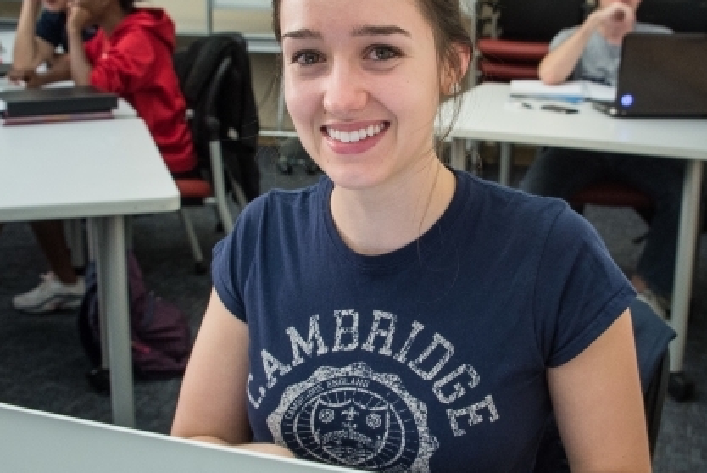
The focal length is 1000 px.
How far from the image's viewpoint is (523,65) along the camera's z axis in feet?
17.1

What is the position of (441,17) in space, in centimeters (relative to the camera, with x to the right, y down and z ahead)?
(10, -24, 108)

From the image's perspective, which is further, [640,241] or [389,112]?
[640,241]

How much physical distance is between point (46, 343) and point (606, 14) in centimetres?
217

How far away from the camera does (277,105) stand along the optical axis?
132 centimetres

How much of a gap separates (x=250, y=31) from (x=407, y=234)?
508 cm

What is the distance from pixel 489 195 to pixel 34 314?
2571 mm

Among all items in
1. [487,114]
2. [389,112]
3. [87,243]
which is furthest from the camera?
[87,243]

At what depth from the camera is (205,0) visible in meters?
5.86

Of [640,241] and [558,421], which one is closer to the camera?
[558,421]

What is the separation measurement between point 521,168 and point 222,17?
2.02m

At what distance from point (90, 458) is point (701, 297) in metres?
3.34

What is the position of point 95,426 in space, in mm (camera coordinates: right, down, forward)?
(-156, 115, 617)

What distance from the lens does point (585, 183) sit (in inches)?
127

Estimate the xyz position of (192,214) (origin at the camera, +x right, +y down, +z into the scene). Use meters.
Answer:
(-0.74, -0.10, 4.66)

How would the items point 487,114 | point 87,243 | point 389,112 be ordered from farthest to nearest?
point 87,243, point 487,114, point 389,112

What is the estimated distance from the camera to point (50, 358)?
3032mm

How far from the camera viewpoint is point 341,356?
41.7 inches

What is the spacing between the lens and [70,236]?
3.72 meters

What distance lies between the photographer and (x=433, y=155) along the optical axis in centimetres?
112

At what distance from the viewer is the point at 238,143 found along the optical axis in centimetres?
355

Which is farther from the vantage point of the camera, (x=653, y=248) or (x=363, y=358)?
(x=653, y=248)

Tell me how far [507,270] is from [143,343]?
2060 mm
